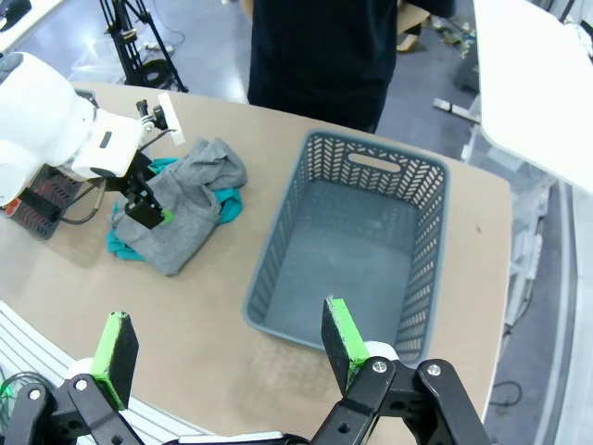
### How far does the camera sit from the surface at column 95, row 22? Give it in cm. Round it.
Close to 239 cm.

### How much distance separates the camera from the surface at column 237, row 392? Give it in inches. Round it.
I'd say 18 in.

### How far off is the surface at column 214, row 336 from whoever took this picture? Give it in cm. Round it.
Roughly 48 cm from the viewpoint.

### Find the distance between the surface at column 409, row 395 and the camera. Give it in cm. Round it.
Depth: 9 cm.

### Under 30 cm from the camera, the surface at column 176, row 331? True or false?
False.

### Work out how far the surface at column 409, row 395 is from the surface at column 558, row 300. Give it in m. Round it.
Roughly 1.79 m in a straight line.

